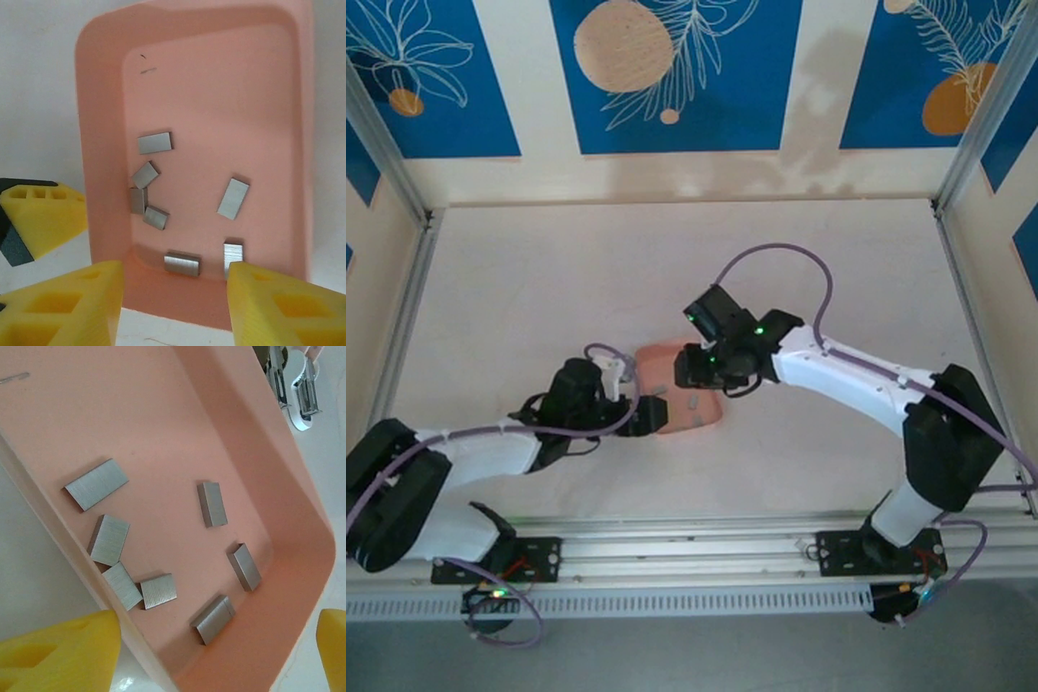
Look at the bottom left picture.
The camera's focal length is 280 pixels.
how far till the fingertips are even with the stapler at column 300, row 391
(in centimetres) Estimated 20 centimetres.
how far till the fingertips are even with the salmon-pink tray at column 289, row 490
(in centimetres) Estimated 10 centimetres.
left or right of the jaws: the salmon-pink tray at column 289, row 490 For the salmon-pink tray at column 289, row 490, it's right.
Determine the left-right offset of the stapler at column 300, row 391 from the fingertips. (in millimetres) It's 73 millimetres to the right.
